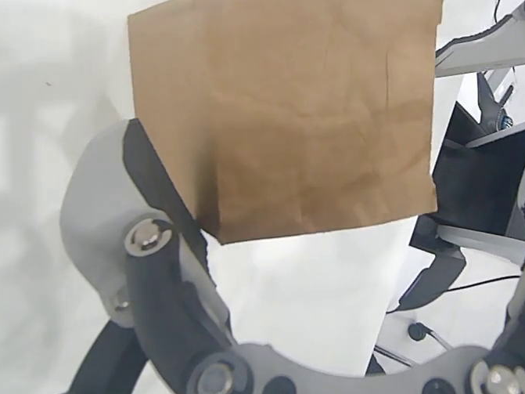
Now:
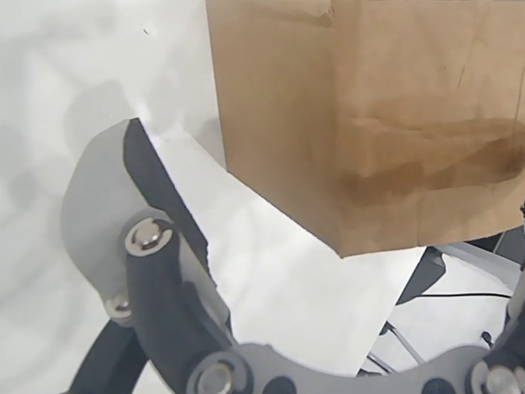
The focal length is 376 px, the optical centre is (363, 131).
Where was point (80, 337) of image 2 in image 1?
[57, 372]
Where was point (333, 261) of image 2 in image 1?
[308, 267]
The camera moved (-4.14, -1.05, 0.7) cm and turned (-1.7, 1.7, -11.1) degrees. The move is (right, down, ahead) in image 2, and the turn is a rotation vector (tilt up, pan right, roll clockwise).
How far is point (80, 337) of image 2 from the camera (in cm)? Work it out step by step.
Same point in image 1: (57, 372)
Lens distortion: too large to triangulate
Estimated depth ≈ 14.5 cm
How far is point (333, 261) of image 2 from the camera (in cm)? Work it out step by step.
Same point in image 1: (308, 267)
Lens distortion: small
Corrected for the turn = (308, 267) rotated by (1.7, -1.7, 11.1) degrees = (273, 241)
Parallax in x = 273 - 333 = -60 px
Pixels from centre = 273 - 363 = -90 px
Depth = (focal length · move right - pixels from centre · move ahead) / parallax = (376 · (-4.14) - (-90) · 0.7) / (-60) = (-1556.64 - (-63)) / (-60) = -1493.64 / (-60) = 24.9 cm
